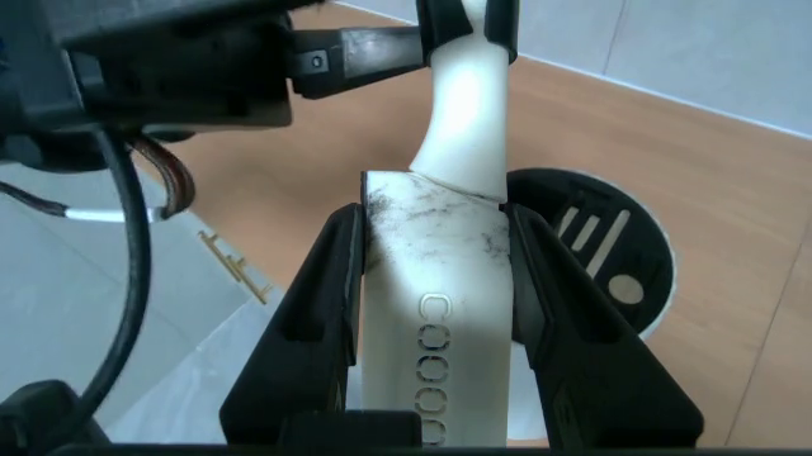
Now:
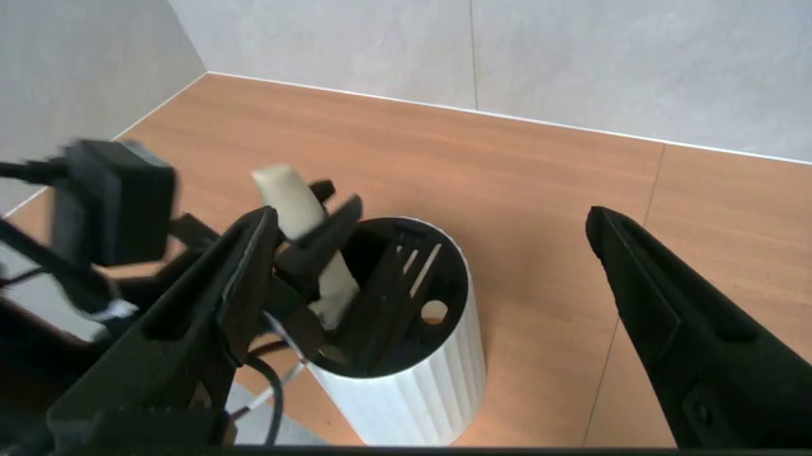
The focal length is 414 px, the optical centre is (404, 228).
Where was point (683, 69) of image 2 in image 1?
out of view
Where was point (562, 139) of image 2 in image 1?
[708, 121]
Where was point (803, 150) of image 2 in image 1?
out of view
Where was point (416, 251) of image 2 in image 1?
[591, 214]
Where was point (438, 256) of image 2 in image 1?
[620, 224]
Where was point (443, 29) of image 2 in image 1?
out of view
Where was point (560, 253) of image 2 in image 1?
[695, 248]
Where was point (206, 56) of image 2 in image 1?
out of view
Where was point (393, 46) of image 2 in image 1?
out of view
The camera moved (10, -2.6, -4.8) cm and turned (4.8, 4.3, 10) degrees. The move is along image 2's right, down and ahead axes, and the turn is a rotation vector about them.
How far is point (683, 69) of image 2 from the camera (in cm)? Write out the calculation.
Same point in image 1: out of view, so can't triangulate
Depth by eye ~ 53.0 cm
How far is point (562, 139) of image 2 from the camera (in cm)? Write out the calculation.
Same point in image 1: (708, 121)
Lens distortion: small
Corrected for the turn = (708, 121) rotated by (-4.8, -4.3, -10) degrees = (639, 117)
Disparity in x = 639 - 562 = 77 px
Pixels from centre = 639 - 404 = 235 px
Depth = (focal length * move right - pixels from centre * move ahead) / disparity = (414 * 10 - 235 * (-4.8)) / 77 = (4140 - (-1128)) / 77 = 5268 / 77 = 68.4 cm
